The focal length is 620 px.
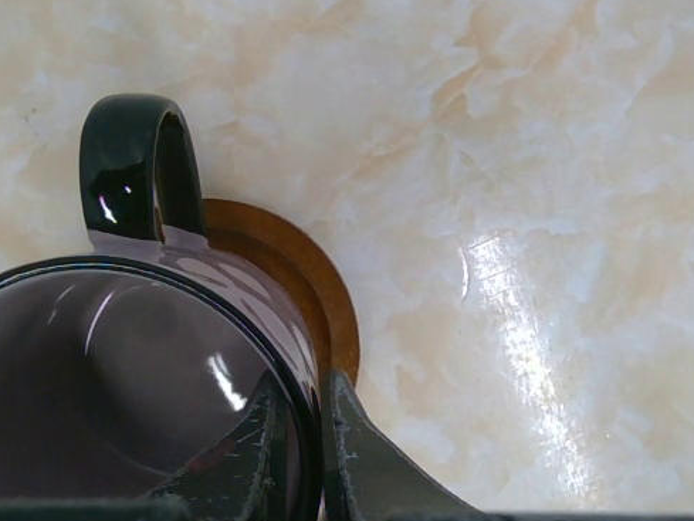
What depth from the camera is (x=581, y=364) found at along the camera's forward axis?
235 mm

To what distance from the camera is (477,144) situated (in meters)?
0.228

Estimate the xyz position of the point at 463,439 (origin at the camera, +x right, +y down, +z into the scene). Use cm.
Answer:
(4.5, 7.0, 23.6)

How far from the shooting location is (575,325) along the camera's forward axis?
234mm

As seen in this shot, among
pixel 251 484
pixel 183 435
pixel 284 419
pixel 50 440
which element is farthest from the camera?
pixel 183 435

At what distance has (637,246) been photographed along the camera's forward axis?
0.761 feet

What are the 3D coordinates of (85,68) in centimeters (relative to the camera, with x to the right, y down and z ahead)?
(-9.5, -6.9, 22.3)

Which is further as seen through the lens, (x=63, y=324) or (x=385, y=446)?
(x=63, y=324)

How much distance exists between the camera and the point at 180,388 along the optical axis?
0.180 metres

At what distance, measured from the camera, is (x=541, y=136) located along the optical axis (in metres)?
0.228

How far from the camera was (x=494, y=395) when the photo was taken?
0.771ft

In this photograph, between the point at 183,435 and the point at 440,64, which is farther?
the point at 440,64

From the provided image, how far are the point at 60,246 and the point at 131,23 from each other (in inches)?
3.36

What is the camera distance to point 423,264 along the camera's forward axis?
231 millimetres

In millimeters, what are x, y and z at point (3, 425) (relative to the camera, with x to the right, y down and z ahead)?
(-84, 40, 145)

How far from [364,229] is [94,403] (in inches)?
4.36

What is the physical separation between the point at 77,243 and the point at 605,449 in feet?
0.713

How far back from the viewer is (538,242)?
0.231 metres

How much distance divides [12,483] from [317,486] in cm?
7.9

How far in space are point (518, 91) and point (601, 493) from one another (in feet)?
0.516

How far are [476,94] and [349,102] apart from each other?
0.046m

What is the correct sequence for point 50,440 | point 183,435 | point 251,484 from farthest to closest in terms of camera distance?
point 183,435, point 50,440, point 251,484

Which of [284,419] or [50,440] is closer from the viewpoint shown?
[284,419]
